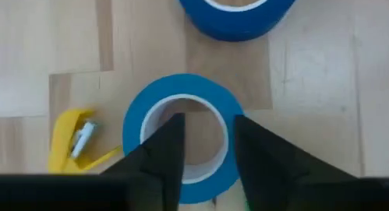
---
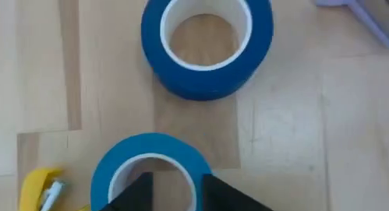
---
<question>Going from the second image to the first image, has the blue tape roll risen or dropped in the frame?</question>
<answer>Risen</answer>
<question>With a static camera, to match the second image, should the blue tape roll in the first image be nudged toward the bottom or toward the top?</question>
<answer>Toward the bottom</answer>
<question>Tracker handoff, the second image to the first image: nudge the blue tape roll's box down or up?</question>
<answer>Up</answer>
